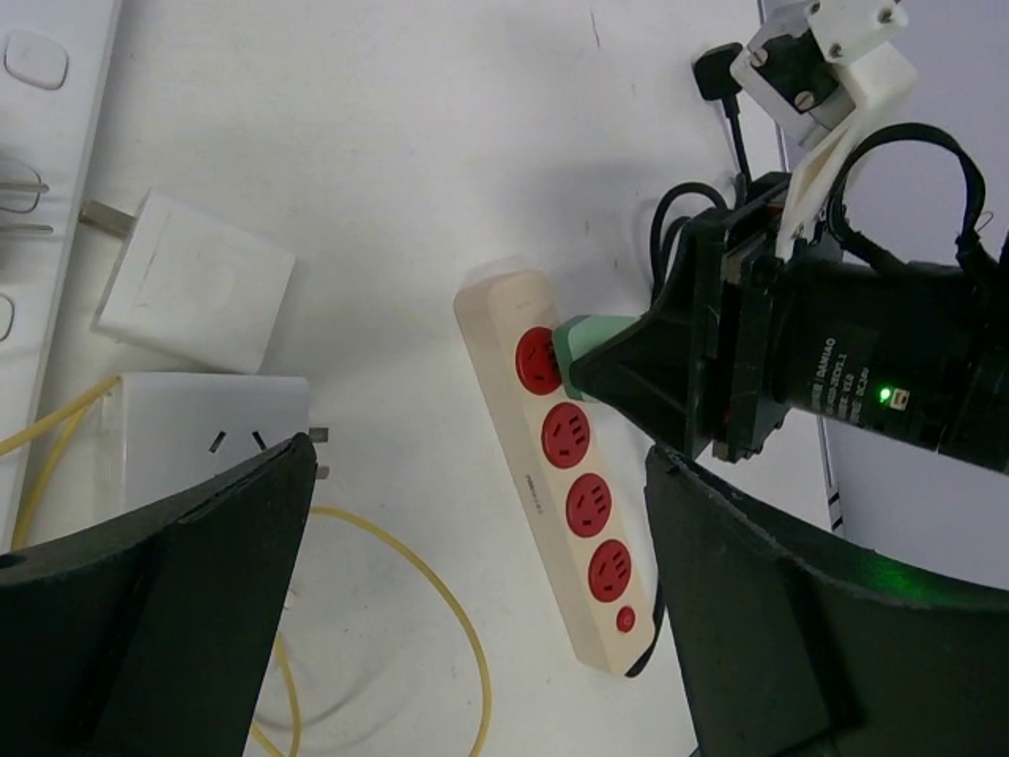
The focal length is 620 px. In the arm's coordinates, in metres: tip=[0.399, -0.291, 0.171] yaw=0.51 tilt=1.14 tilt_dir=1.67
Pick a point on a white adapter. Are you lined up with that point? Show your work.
White adapter: pixel (197, 287)
Where the gripper would land if it went straight down: (257, 448)
Gap right in the picture ≈ -0.036 m
Gap up in the picture ≈ 0.059 m
Picture right, in the arm's axes = (cos(yaw), sin(yaw)) = (cos(0.51), sin(0.51)) = (0.873, 0.488)
Picture up, in the arm's axes = (-sin(yaw), cos(yaw)) = (-0.488, 0.873)
Move = gap right · picture right + gap up · picture up = -0.036 · (0.873, 0.488) + 0.059 · (-0.488, 0.873) = (-0.060, 0.034) m
Goal = tip + move = (0.399, -0.291) + (-0.060, 0.034) = (0.339, -0.257) m
Distance to move = √((-0.060)² + 0.034²) = 0.069 m
Lined up (within 0.02 m)? 0.069 ≥ 0.02, so no
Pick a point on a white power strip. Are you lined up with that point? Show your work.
White power strip: pixel (506, 314)
Where the gripper would land if it went straight down: (257, 448)
Gap right in the picture ≈ 0.112 m
Gap up in the picture ≈ 0.070 m
Picture right, in the arm's axes = (cos(yaw), sin(yaw)) = (cos(0.51), sin(0.51)) = (0.873, 0.488)
Picture up, in the arm's axes = (-sin(yaw), cos(yaw)) = (-0.488, 0.873)
Move = gap right · picture right + gap up · picture up = 0.112 · (0.873, 0.488) + 0.070 · (-0.488, 0.873) = (0.064, 0.116) m
Goal = tip + move = (0.399, -0.291) + (0.064, 0.116) = (0.463, -0.175) m
Distance to move = √(0.064² + 0.116²) = 0.132 m
Lined up (within 0.02 m)? 0.132 ≥ 0.02, so no
